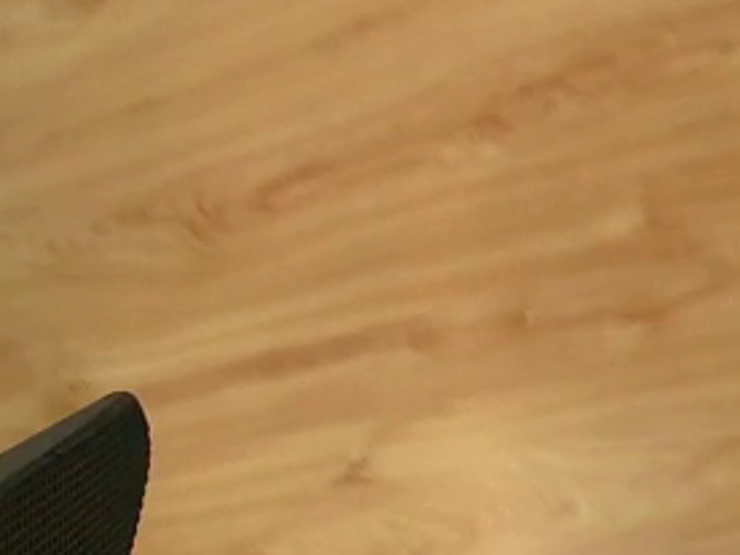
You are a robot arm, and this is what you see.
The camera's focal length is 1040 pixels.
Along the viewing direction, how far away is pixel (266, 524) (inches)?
20.8
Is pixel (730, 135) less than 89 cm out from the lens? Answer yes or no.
yes
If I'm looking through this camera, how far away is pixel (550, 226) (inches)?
19.2
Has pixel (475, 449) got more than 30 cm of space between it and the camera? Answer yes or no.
yes
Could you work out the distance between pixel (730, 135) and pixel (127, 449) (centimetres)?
37.6
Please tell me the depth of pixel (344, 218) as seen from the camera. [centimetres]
54.6
